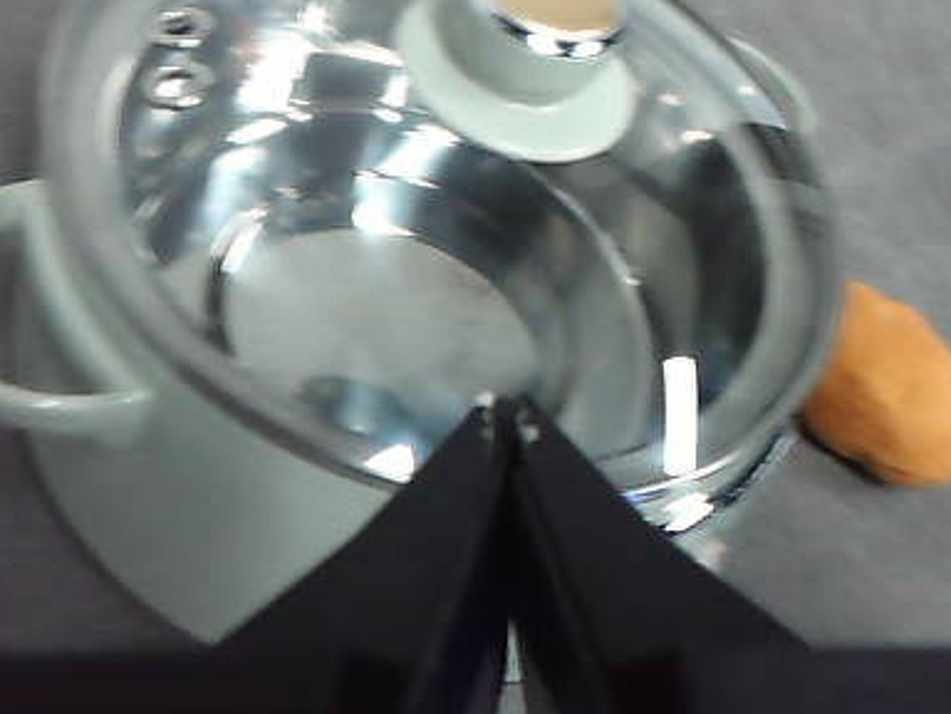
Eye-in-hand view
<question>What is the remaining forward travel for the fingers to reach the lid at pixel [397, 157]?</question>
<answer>28.8 centimetres</answer>
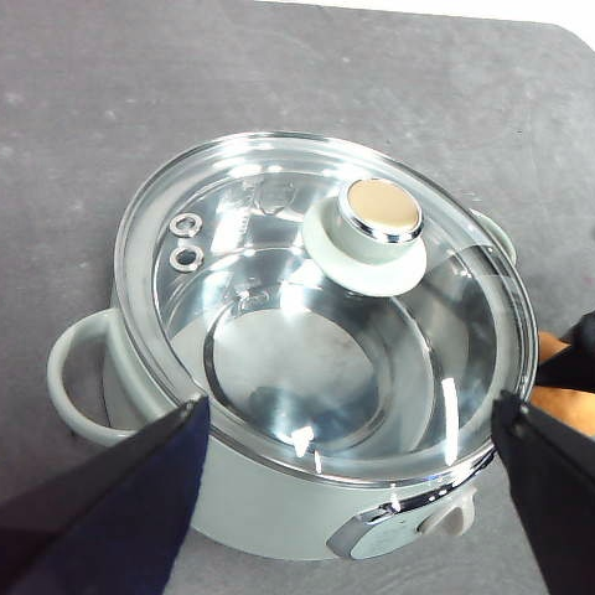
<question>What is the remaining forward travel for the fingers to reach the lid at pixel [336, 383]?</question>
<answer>24.4 centimetres</answer>
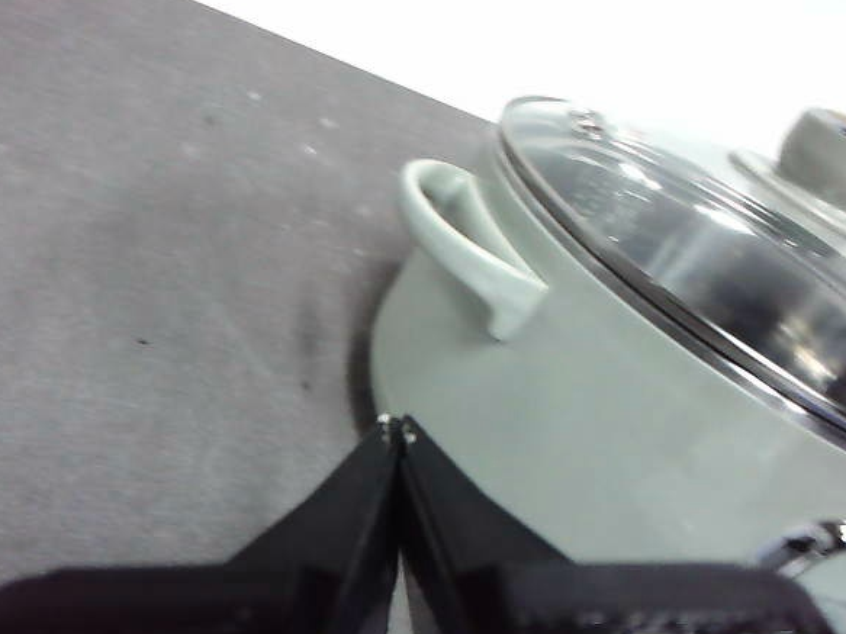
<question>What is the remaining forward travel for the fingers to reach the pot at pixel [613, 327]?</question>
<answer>6.0 centimetres</answer>
